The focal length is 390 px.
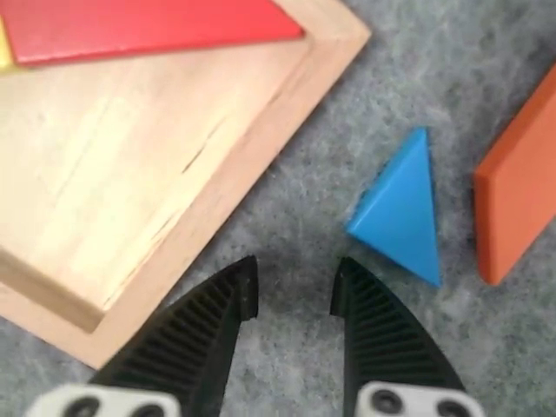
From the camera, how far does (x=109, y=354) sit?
0.376ft

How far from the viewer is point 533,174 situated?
0.352 ft

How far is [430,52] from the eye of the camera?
0.11 m

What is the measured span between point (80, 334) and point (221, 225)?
52mm

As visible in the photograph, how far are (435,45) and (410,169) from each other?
0.111 feet

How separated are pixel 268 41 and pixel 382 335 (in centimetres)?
7.6

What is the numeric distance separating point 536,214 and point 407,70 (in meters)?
0.06

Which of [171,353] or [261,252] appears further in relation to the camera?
[261,252]

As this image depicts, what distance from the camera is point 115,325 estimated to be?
112 millimetres

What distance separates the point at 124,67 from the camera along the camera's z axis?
0.328 feet

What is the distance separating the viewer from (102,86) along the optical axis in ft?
0.33

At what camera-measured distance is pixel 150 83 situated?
0.10 meters

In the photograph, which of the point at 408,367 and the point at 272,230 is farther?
the point at 272,230

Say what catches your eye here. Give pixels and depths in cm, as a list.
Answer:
- light blue triangle [401, 209]: 10.8 cm

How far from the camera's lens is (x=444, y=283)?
0.410 ft

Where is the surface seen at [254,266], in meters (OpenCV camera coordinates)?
(-0.009, 0.017, 0.114)

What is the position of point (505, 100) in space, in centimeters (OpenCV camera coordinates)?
(6.1, -3.0, 11.0)

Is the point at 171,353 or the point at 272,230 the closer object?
the point at 171,353
